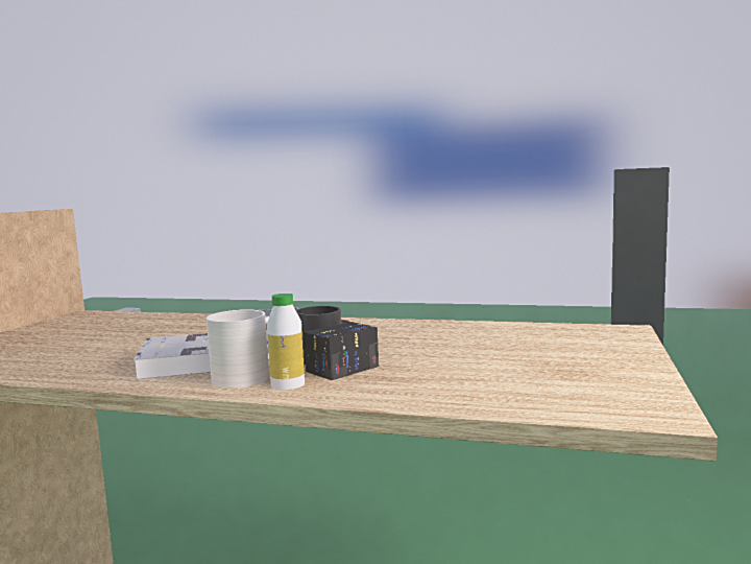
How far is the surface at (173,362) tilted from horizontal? ~89 degrees
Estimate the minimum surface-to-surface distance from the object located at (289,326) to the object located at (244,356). ~1.6 centimetres
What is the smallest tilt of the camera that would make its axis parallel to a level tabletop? ~9 degrees
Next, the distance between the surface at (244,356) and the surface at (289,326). ~8.4 centimetres
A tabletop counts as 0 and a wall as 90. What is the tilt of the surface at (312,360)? ~90 degrees
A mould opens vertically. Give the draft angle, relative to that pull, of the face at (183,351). ~88 degrees
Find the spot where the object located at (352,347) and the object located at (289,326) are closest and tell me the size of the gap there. ~2.7 centimetres
